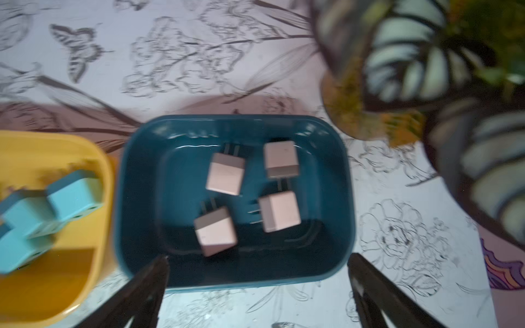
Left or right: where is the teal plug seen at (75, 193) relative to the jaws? Left
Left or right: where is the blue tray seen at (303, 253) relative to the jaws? Right
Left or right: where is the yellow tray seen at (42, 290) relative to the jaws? Left
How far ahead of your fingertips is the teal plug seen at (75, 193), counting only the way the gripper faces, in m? Approx. 0.112 metres
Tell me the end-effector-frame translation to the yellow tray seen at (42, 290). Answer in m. Left by 0.242 metres, down by 0.125 metres and forward by 0.059 metres
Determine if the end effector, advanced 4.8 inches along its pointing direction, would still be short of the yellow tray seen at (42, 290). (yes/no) No
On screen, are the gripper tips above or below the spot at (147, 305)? Above
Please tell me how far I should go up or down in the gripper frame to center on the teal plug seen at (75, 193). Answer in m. Down by 0.039 metres
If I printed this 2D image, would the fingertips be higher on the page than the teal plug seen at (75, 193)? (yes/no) No
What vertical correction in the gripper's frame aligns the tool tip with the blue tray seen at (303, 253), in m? Down by 0.118 metres
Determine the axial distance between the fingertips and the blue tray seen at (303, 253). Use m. Approx. 0.101 metres
